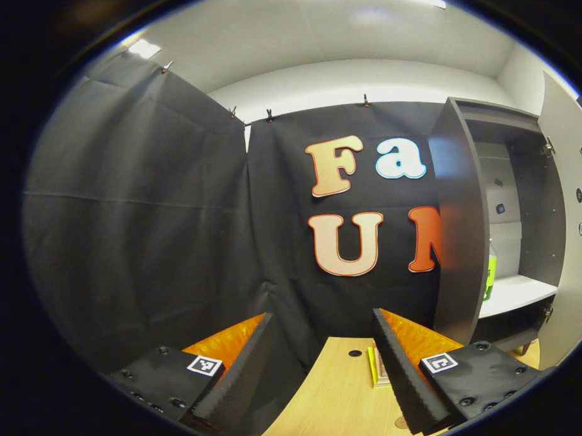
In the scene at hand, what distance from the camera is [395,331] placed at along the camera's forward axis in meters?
0.097

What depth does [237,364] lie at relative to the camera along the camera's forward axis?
7.5 centimetres

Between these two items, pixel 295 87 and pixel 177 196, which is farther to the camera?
pixel 295 87

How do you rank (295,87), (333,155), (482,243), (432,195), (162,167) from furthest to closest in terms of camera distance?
(295,87) > (333,155) > (432,195) > (162,167) > (482,243)

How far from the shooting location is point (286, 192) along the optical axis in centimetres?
103.7

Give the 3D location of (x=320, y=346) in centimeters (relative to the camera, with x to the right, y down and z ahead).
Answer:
(14.1, 84.9, 94.6)

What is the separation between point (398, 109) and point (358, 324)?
1.296 meters

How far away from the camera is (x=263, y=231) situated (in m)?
1.012

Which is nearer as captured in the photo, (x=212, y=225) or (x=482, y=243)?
(x=482, y=243)

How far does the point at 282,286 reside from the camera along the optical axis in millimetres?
966

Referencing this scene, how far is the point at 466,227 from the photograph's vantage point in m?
0.381

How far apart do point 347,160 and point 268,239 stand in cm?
59.2

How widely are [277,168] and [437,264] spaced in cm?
95.6

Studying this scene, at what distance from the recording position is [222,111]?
864 mm

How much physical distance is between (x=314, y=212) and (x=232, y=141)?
2.001 ft

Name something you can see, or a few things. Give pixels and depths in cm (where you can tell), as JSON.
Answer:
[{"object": "bottle", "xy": [490, 277]}, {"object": "cabinet", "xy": [461, 227], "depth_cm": 40.9}]

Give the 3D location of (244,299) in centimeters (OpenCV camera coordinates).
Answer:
(-22.5, 42.2, 84.9)

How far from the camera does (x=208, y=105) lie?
0.746m
